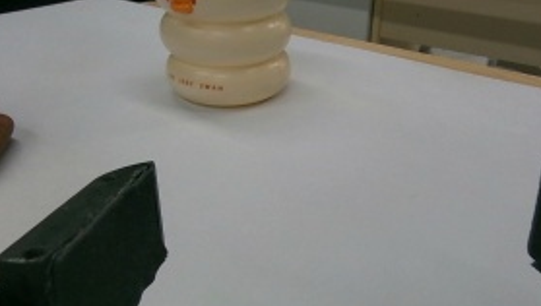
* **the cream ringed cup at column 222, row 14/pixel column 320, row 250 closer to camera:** pixel column 320, row 250
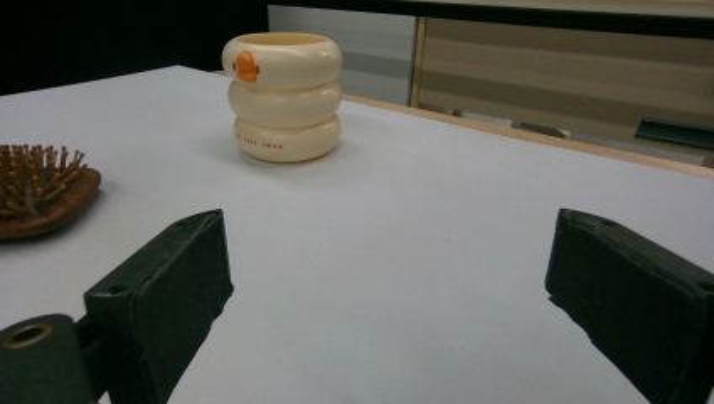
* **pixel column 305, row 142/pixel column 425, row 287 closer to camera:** pixel column 425, row 287
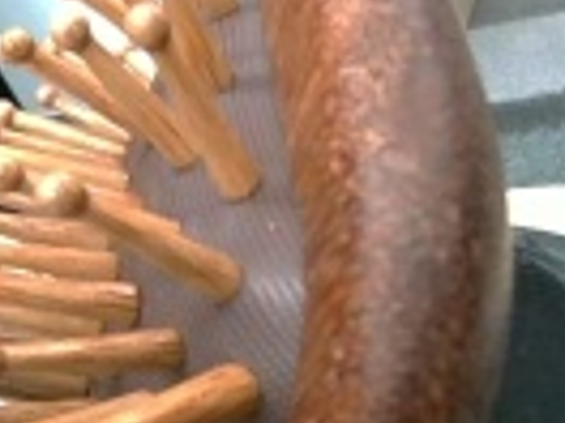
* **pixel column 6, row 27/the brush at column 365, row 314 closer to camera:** the brush at column 365, row 314
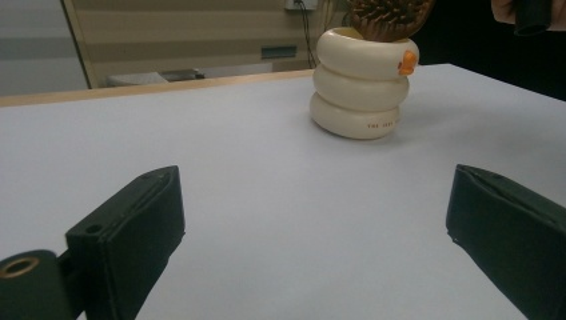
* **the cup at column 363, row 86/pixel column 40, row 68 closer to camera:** the cup at column 363, row 86
